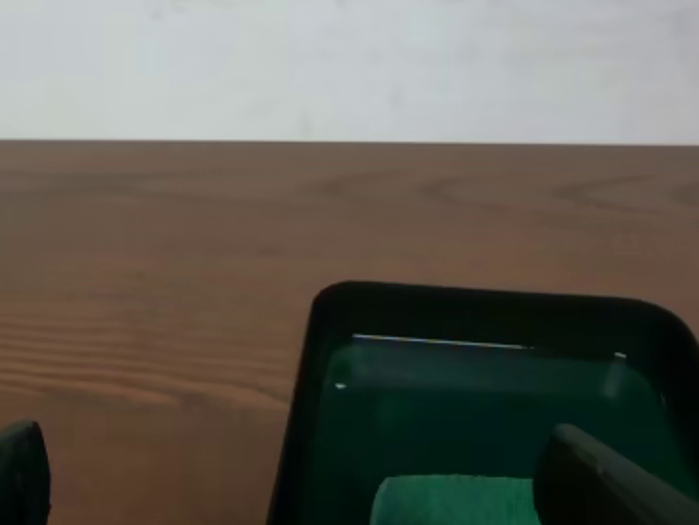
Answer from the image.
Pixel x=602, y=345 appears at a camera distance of 34.5 centimetres.
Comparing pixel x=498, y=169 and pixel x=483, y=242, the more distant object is pixel x=498, y=169.
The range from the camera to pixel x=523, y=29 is 54.8 centimetres.
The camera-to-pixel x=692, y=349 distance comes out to 30.7 centimetres.
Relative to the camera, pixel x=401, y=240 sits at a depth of 46.0 centimetres.
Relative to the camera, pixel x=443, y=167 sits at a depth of 55.9 centimetres.
